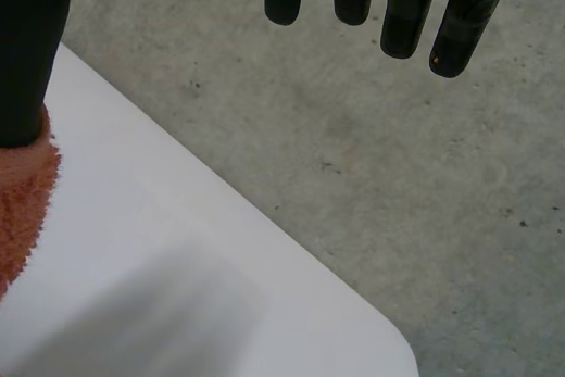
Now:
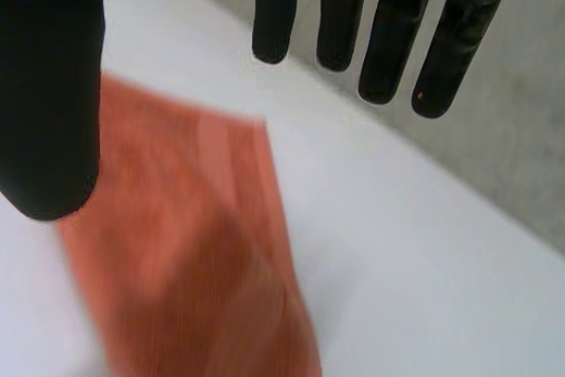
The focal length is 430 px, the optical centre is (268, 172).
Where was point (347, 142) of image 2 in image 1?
[94, 132]
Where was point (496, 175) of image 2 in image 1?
[276, 188]
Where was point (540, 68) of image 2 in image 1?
[318, 75]
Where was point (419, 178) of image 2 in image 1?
[188, 185]
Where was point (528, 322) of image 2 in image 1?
[282, 351]
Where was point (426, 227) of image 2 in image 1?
[174, 237]
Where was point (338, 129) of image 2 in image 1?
[87, 117]
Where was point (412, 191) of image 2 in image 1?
[170, 196]
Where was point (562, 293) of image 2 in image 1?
[330, 316]
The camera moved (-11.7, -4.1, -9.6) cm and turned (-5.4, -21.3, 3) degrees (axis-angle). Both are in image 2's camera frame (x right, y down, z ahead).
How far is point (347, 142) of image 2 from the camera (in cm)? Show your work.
In image 1: (94, 132)
Lens distortion: small
With the camera's turn undone = (94, 132) rotated by (5.4, 21.3, -3) degrees = (259, 99)
Parallax in x = 259 - 347 = -88 px
Pixels from centre = 259 - 268 = -9 px
Depth = (focal length * move right - pixels from centre * move ahead) / parallax = (430 * (-11.7) - (-9) * (-9.6)) / (-88) = (-5031 - 86.4) / (-88) = -5117.4 / (-88) = 58.2 cm
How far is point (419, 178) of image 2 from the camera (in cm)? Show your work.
In image 1: (188, 185)
Lens distortion: small
With the camera's turn undone = (188, 185) rotated by (5.4, 21.3, -3) degrees = (349, 144)
Parallax in x = 349 - 419 = -70 px
Pixels from centre = 349 - 268 = 81 px
Depth = (focal length * move right - pixels from centre * move ahead) / parallax = (430 * (-11.7) - 81 * (-9.6)) / (-70) = (-5031 - (-777.6)) / (-70) = -4253.4 / (-70) = 60.8 cm
